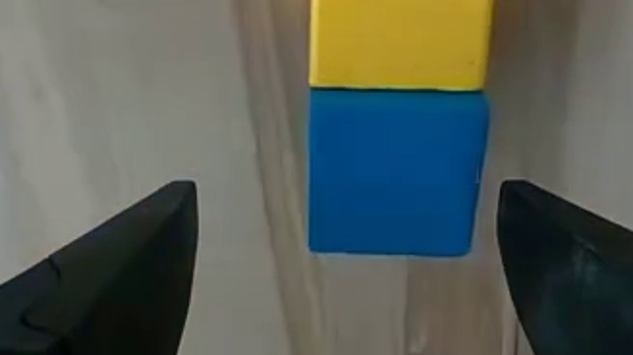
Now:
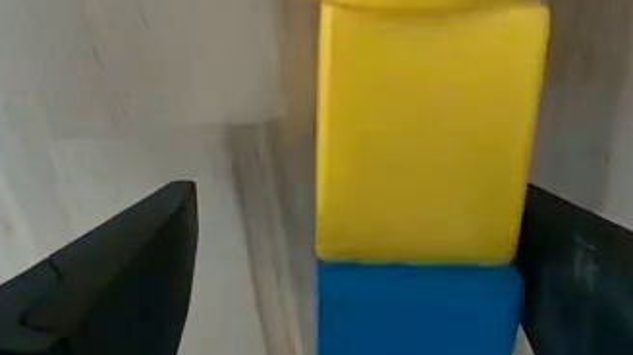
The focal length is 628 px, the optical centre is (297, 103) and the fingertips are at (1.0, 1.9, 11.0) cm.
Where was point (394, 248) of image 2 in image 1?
[377, 73]
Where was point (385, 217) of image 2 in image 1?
[368, 45]
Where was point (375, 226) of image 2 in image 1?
[360, 54]
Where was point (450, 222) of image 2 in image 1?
[425, 50]
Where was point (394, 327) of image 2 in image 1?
[376, 145]
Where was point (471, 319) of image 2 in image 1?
[444, 142]
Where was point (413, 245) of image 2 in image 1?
[393, 71]
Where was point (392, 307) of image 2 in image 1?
[374, 126]
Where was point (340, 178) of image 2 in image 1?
[329, 7]
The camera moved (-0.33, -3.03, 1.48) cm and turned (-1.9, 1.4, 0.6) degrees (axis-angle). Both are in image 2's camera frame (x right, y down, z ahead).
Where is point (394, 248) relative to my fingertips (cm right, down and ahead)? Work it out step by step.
Same point in image 1: (377, 73)
Lens distortion: small
Corrected for the turn = (377, 73) rotated by (1.9, -1.4, -0.6) degrees = (361, 51)
Parallax in y = 51 - 248 = -197 px
Pixels from centre = 51 - 103 = -52 px
Depth = (focal length * move down - pixels from centre * move ahead) / parallax = (628 * (-3.03) - (-52) * 1.48) / (-197) = (-1902.84 - (-76.96)) / (-197) = -1825.88 / (-197) = 9.3 cm
Right of the camera = (x - centre x) * depth / focal length = (394 - 297) * 9.3 / 628 = 1.4 cm
Down from the camera = (y - centre y) * depth / focal length = (248 - 103) * 9.3 / 628 = 2.1 cm
Offset = (right, down, depth) - fingertips = (1.4, 2.1, 9.3) - (1.0, 1.9, 11.0) = (0.4, 0.2, -1.7) cm
Between the fingers? yes
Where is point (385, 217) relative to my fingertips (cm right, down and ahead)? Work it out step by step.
Same point in image 1: (368, 45)
Lens distortion: small
Corrected for the turn = (368, 45) rotated by (1.9, -1.4, -0.6) degrees = (352, 23)
Parallax in y = 23 - 217 = -194 px
Pixels from centre = 23 - 103 = -80 px
Depth = (focal length * move down - pixels from centre * move ahead) / parallax = (628 * (-3.03) - (-80) * 1.48) / (-194) = (-1902.84 - (-118.4)) / (-194) = -1784.44 / (-194) = 9.2 cm
Right of the camera = (x - centre x) * depth / focal length = (385 - 297) * 9.2 / 628 = 1.3 cm
Down from the camera = (y - centre y) * depth / focal length = (217 - 103) * 9.2 / 628 = 1.7 cm
Offset = (right, down, depth) - fingertips = (1.3, 1.7, 9.2) - (1.0, 1.9, 11.0) = (0.3, -0.2, -1.8) cm
Between the fingers? yes
